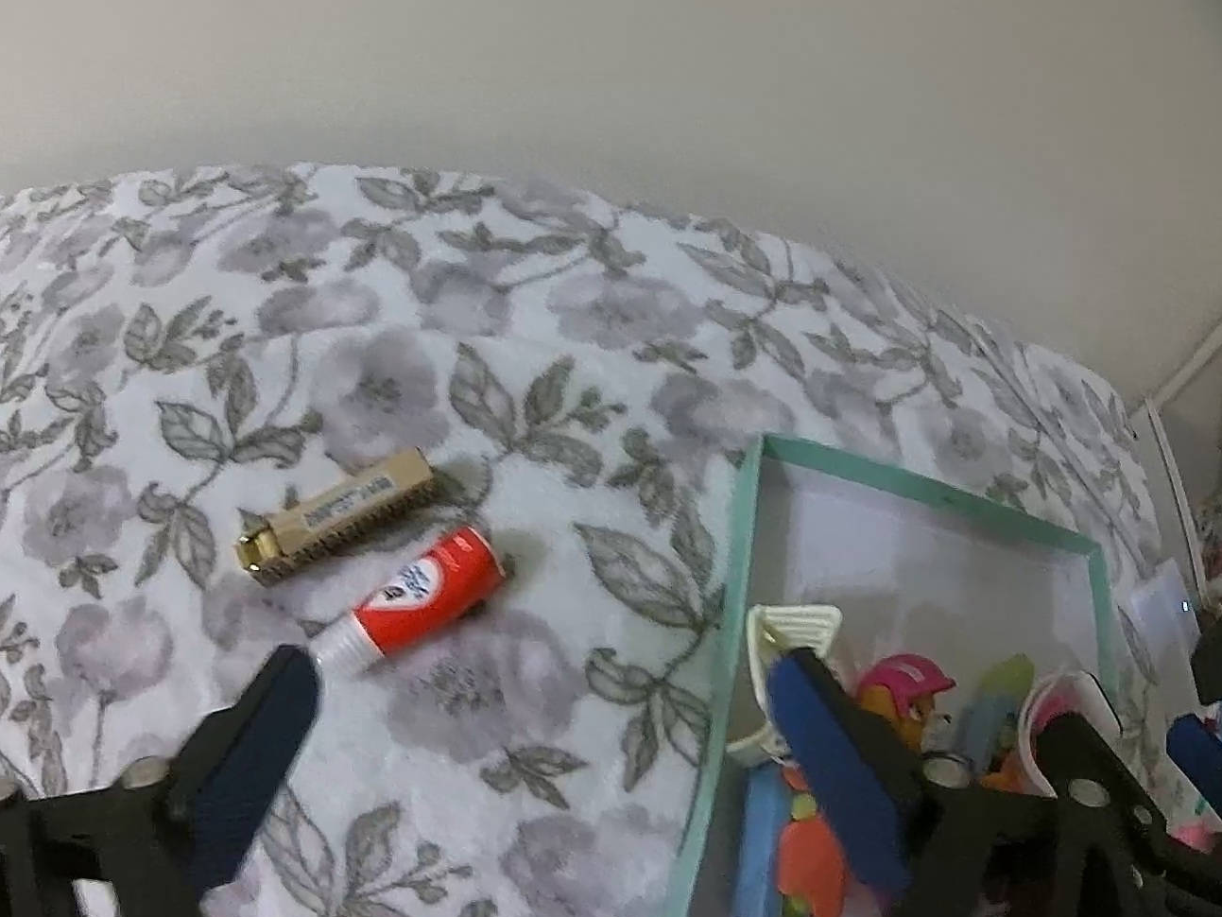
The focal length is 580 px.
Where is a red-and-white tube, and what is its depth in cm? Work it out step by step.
Position in the image: (456, 573)
Edges: (388, 581), (426, 634)
Size in the image = sqrt((426 - 388)**2 + (634 - 581)**2) = 65 px
True size ~ 2.2 cm
Depth = focal length * true size / size in the image = 580 * 2.2 / 65 = 19.6 cm
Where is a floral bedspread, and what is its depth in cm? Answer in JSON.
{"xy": [257, 329], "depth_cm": 26.8}
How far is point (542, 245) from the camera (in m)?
0.306
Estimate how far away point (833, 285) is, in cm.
31.2
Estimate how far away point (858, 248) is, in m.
0.332
